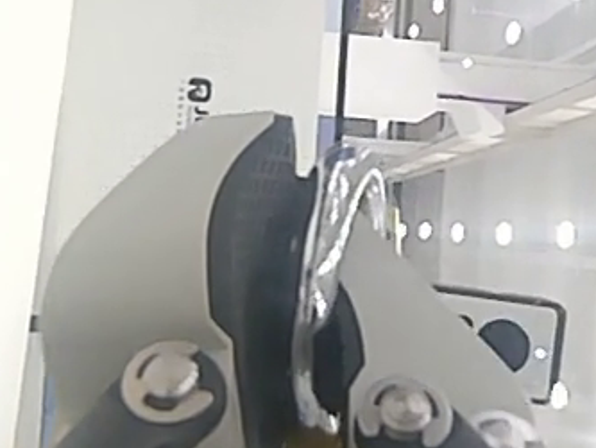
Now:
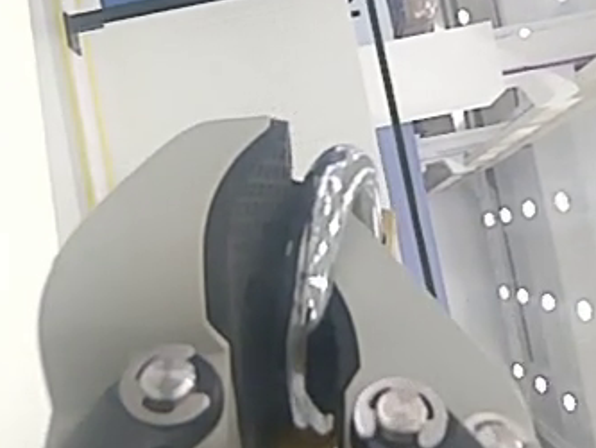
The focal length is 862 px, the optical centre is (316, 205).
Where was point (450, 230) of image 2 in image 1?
hidden
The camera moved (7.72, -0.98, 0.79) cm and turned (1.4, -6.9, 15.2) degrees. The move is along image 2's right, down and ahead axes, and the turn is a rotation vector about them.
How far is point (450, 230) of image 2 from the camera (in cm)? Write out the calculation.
Same point in image 1: hidden, so can't triangulate
Depth by eye: about 711.1 cm
